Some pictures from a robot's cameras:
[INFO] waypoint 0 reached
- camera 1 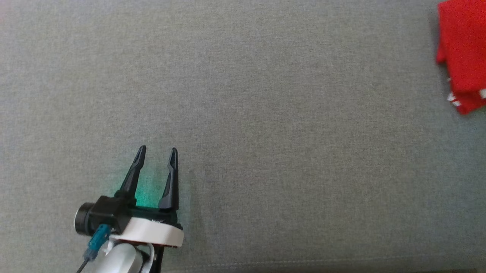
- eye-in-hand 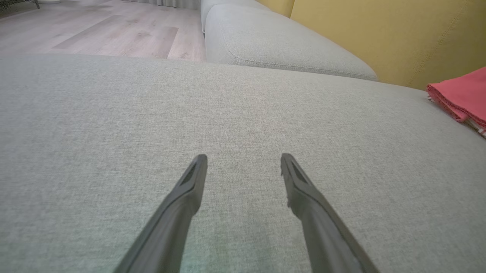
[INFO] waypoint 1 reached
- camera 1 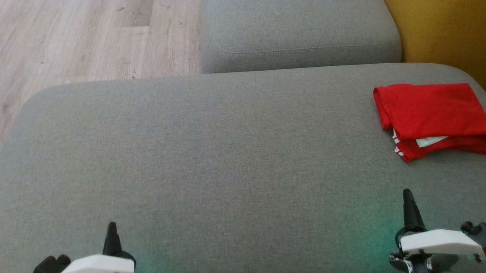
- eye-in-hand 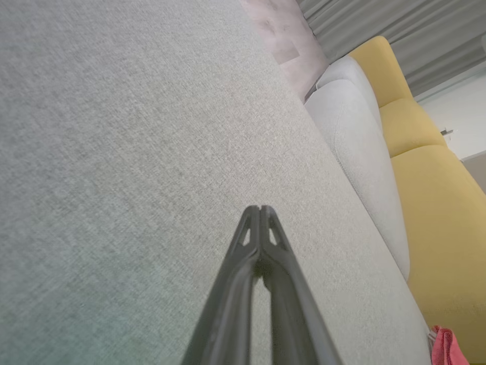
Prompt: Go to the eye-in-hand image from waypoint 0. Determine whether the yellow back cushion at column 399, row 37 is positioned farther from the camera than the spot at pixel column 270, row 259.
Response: Yes.

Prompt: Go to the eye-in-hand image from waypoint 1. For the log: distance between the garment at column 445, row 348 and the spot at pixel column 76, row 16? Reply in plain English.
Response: Taking depth into account, the garment at column 445, row 348 and the spot at pixel column 76, row 16 are 67.6 centimetres apart.

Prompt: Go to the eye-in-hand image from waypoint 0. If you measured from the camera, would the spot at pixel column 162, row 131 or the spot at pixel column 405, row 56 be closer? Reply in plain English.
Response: Between the spot at pixel column 162, row 131 and the spot at pixel column 405, row 56, the one more in the foreground is the spot at pixel column 162, row 131.

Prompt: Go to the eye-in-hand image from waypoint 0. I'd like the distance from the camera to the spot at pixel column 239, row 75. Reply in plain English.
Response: The estimated depth of the spot at pixel column 239, row 75 from the camera is 29.0 centimetres.

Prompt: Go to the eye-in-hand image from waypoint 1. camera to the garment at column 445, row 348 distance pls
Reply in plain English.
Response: Relative to the camera, the garment at column 445, row 348 sits at a depth of 40.9 centimetres.

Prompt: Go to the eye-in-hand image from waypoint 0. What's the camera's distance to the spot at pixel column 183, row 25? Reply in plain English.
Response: Seen from the camera, the spot at pixel column 183, row 25 lies at a depth of 203.3 centimetres.

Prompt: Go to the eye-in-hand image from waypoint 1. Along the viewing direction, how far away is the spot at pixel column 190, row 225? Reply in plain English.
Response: The distance from the camera to the spot at pixel column 190, row 225 is 14.8 centimetres.

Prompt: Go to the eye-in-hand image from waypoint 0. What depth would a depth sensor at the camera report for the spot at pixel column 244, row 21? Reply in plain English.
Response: The distance from the camera to the spot at pixel column 244, row 21 is 75.9 centimetres.

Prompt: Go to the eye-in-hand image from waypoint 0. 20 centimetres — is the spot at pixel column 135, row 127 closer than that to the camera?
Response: Yes.

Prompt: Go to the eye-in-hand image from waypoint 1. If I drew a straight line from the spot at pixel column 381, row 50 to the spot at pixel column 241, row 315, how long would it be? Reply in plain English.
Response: distance from the spot at pixel column 381, row 50 to the spot at pixel column 241, row 315 is roughly 296.1 centimetres

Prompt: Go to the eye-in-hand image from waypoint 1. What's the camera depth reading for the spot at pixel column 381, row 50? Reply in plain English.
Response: Relative to the camera, the spot at pixel column 381, row 50 sits at a depth of 234.1 centimetres.

